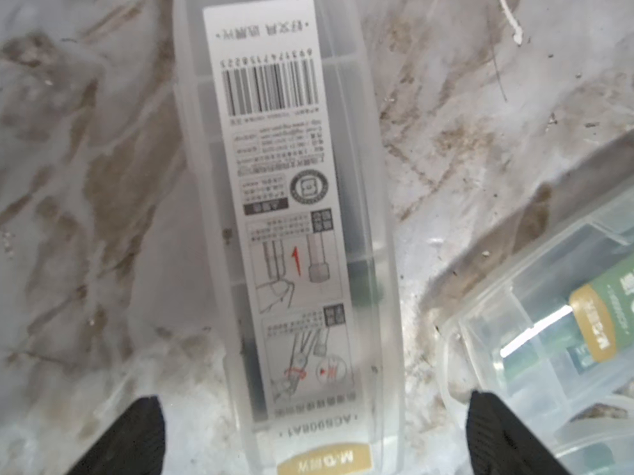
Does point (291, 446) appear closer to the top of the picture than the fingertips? no
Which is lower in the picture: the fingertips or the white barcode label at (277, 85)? the fingertips
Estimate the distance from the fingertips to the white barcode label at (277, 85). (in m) 0.073 m
